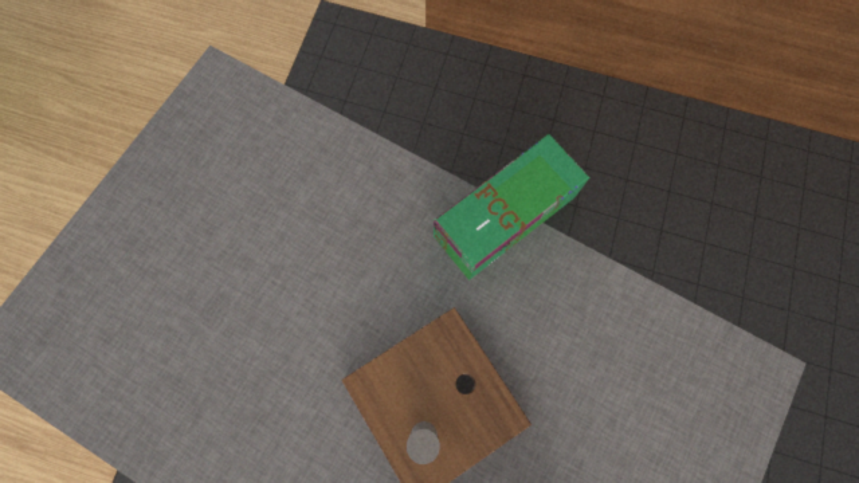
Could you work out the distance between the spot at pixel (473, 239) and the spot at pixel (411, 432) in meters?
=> 0.105 meters
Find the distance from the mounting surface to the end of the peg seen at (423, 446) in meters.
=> 0.063 meters
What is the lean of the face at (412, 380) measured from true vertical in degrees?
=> 90°
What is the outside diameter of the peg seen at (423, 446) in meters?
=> 0.014 meters
